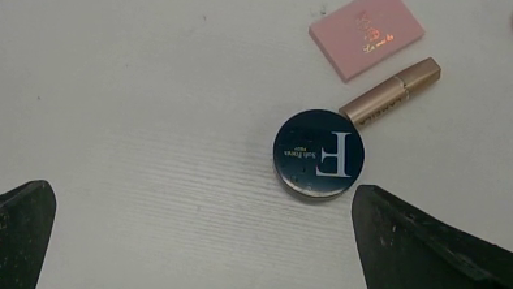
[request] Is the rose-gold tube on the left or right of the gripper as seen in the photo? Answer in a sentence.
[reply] To center on the rose-gold tube, the arm must translate right.
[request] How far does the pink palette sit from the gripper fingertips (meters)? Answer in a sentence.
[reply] Measured at the fingertips, my distance to the pink palette is 0.291 m.
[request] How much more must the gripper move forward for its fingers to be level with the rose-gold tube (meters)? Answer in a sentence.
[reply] Ignoring sideways offset, the rose-gold tube is ahead of the fingertips along the gripper's pointing direction by 0.169 m.
